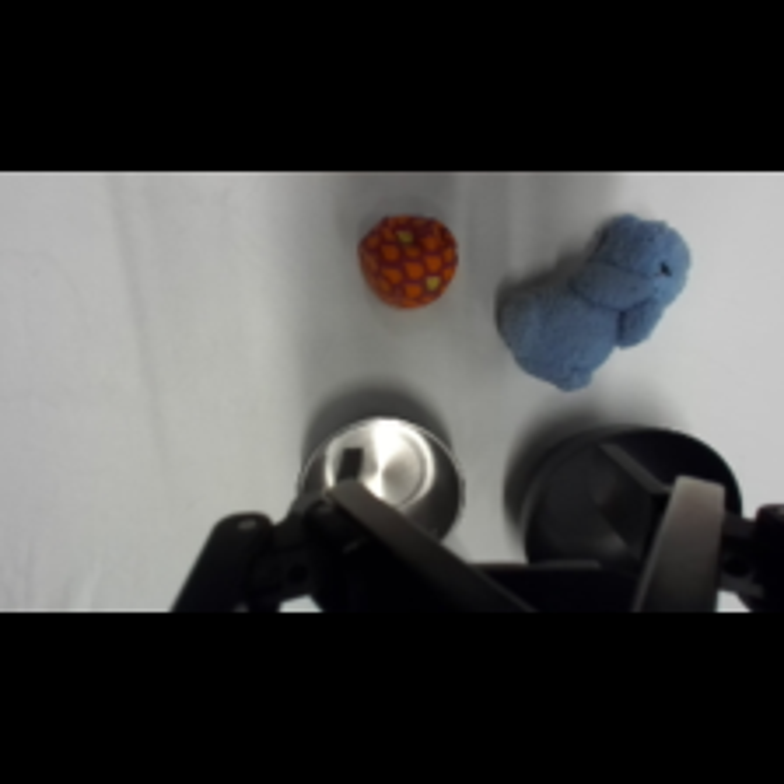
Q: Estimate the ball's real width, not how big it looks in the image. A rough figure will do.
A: 7 centimetres
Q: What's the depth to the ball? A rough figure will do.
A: 29 centimetres
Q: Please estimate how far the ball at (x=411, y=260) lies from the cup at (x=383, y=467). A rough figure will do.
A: 18 centimetres
